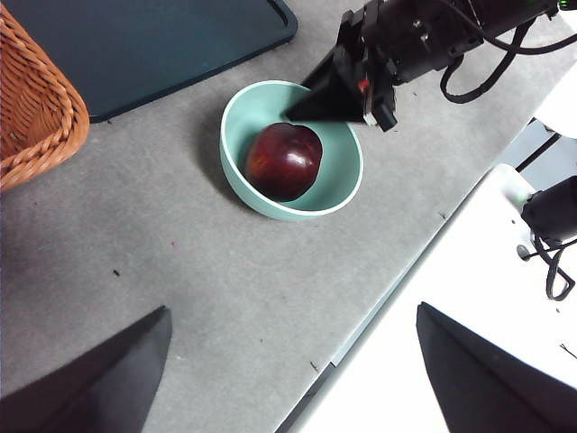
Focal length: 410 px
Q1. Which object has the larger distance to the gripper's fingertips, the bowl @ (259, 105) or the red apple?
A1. the bowl

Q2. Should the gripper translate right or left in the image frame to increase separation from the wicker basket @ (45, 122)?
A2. right

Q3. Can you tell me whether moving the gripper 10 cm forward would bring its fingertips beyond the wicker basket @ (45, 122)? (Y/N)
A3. N

